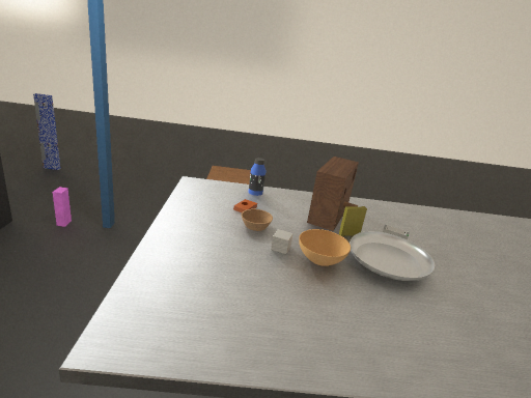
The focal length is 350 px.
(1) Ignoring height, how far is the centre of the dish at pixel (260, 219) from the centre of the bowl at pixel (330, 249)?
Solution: 20.6 cm
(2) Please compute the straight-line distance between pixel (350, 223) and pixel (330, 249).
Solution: 12.2 cm
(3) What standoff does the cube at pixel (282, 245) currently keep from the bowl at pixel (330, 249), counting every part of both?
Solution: 2.0 cm
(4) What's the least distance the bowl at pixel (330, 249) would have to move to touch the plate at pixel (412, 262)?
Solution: 1.7 cm
